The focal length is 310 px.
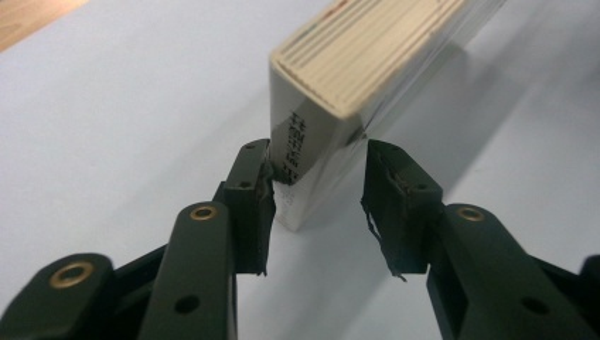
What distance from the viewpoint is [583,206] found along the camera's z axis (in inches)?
6.60

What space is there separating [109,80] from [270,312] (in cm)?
18.6

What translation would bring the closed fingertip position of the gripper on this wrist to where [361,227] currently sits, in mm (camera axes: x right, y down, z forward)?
(24, 23, 52)

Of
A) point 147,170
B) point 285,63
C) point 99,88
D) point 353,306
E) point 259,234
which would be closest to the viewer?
point 285,63

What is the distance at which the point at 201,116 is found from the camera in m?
0.20

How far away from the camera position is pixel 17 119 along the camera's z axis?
0.652 feet

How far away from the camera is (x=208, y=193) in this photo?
0.17 meters

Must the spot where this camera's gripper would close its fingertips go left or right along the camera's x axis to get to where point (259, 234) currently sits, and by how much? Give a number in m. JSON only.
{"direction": "left", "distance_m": 0.020}

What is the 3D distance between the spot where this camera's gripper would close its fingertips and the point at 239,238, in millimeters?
43

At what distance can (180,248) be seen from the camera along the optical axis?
0.209ft

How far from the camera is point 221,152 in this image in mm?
186

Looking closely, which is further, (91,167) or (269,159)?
(91,167)

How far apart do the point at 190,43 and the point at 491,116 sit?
0.21 m

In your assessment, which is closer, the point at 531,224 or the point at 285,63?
the point at 285,63

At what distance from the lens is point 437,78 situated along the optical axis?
20.5cm

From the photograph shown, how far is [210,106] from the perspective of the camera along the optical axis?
19.9 cm

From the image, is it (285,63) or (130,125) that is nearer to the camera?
(285,63)

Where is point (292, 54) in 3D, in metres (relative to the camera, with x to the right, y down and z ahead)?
(-0.002, -0.023, 0.061)

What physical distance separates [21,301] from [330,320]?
0.411 feet

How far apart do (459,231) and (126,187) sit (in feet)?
0.57

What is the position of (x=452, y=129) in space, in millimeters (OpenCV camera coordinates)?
(94, -25, 189)

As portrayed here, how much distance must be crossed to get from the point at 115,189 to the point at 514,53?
275mm

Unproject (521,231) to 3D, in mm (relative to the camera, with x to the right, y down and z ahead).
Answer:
(118, 33, 163)

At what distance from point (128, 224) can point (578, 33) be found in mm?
324

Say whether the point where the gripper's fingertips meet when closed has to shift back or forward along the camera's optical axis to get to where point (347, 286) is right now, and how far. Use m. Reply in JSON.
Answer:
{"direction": "forward", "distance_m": 0.040}

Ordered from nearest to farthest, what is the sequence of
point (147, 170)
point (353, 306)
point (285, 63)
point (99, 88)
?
point (285, 63) < point (353, 306) < point (147, 170) < point (99, 88)

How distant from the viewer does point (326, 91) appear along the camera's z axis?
60 millimetres
